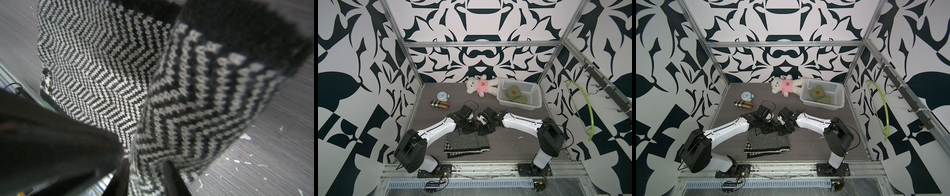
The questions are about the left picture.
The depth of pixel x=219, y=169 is 14.1cm.
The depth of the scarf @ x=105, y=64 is 14.4cm.
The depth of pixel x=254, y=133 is 11.7cm.
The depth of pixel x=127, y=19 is 12.3cm.
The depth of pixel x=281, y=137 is 11.0cm.
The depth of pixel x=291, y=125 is 10.5cm.
